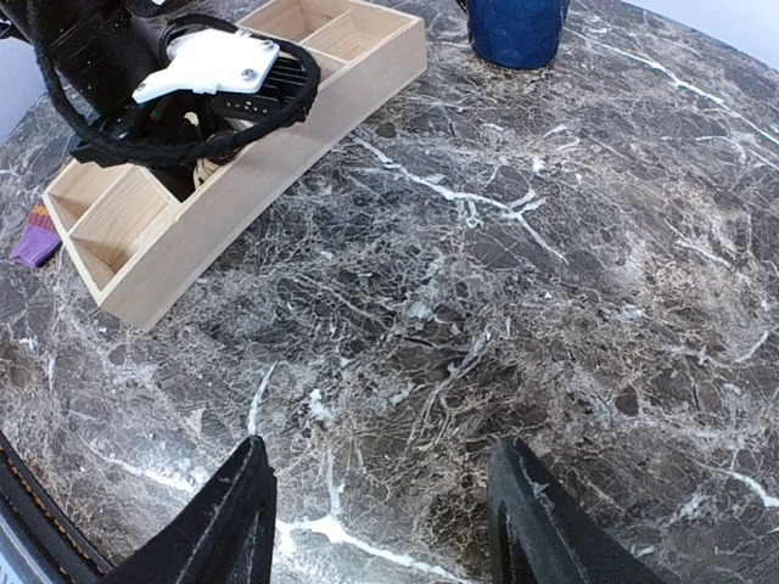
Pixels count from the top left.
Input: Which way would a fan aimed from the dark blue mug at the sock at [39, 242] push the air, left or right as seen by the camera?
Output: left
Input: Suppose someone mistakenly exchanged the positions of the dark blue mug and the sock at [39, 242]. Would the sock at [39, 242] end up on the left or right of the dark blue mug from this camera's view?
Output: right
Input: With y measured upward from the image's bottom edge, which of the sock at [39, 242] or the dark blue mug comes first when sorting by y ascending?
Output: the sock
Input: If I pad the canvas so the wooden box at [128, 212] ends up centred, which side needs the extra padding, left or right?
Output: left
